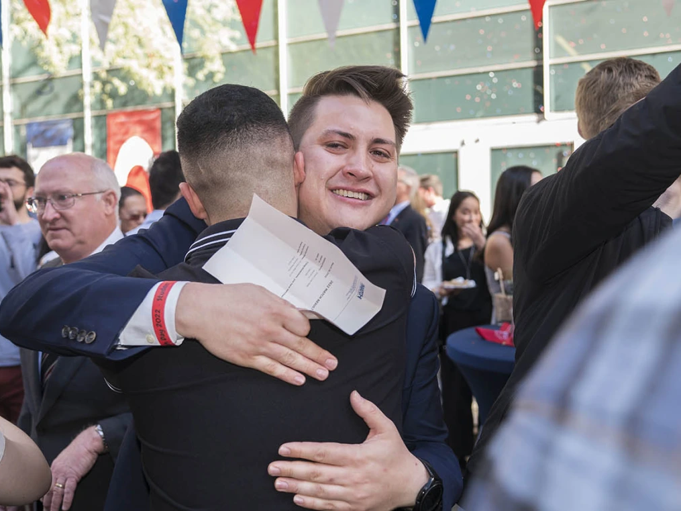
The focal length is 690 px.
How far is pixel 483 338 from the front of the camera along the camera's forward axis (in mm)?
3775

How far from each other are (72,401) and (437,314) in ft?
4.31

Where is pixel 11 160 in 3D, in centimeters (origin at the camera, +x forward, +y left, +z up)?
(461, 221, 64)

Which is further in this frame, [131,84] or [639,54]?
[131,84]

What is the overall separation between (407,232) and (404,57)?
7229mm

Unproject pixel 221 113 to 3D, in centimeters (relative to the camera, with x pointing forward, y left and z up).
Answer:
(146, 25, 30)

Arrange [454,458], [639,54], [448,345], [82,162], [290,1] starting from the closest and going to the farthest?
1. [454,458]
2. [82,162]
3. [448,345]
4. [639,54]
5. [290,1]

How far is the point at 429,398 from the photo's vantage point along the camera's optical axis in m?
1.72

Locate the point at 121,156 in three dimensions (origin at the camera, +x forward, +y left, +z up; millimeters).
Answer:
(14117, 4504, 2025)

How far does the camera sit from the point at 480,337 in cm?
385

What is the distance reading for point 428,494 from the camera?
1.47 meters

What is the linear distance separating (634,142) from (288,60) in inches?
470

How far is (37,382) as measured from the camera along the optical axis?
8.08 ft

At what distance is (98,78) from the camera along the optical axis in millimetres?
14040

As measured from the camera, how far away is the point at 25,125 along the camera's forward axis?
14853 millimetres

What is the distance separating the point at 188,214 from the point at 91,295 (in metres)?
0.64

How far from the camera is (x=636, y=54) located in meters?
10.5

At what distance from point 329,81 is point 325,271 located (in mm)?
1010

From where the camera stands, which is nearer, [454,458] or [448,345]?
[454,458]

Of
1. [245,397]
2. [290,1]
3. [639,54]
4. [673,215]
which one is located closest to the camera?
[245,397]

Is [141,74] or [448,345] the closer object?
[448,345]

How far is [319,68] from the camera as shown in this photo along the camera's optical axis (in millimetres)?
12527

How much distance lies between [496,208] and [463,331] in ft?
3.40
